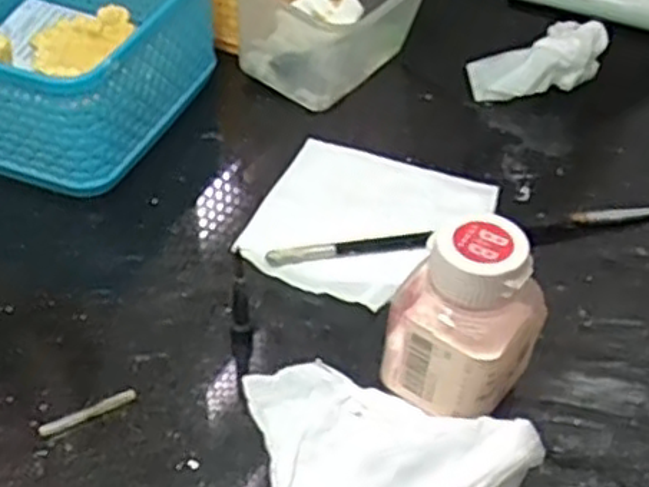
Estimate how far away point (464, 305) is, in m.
0.272
